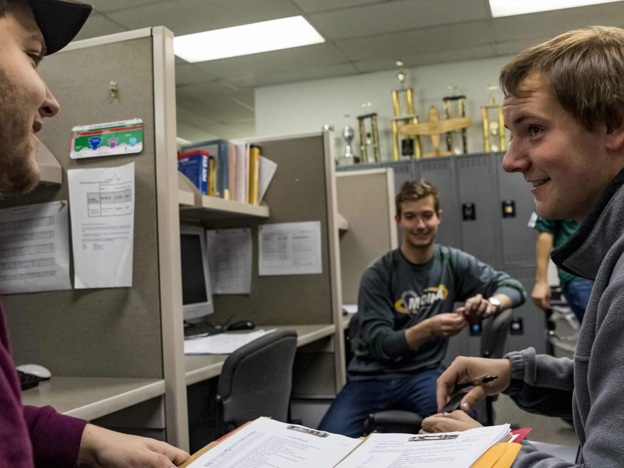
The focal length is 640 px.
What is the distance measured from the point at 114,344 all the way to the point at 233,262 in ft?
3.52

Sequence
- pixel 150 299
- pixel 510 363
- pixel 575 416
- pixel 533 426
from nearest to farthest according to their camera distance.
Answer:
pixel 575 416
pixel 510 363
pixel 150 299
pixel 533 426

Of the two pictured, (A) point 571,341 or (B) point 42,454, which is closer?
(B) point 42,454

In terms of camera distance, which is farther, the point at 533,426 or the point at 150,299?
the point at 533,426

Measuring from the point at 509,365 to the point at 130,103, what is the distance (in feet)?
3.19

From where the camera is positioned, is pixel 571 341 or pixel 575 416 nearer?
pixel 575 416

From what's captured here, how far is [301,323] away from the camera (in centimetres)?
241

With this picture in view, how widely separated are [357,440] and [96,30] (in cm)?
424

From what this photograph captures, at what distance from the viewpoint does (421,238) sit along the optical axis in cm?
244

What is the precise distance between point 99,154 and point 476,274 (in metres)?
1.56

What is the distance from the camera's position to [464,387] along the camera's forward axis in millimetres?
1112

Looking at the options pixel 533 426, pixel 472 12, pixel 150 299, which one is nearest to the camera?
pixel 150 299

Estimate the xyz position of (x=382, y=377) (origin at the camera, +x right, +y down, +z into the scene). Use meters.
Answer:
(0.25, 0.51, 2.29)

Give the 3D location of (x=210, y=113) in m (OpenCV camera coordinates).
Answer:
(-1.13, -1.34, 7.16)

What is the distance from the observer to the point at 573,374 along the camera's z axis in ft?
3.23

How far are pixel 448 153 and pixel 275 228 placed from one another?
136 inches

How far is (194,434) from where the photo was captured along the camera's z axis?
1880 mm

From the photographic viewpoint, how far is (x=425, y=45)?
5.26m

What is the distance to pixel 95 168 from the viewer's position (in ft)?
4.78

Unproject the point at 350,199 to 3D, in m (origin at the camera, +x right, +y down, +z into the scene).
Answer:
(0.20, -0.18, 3.33)

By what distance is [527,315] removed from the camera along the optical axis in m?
4.81

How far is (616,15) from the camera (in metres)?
4.79

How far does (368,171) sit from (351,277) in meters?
0.56
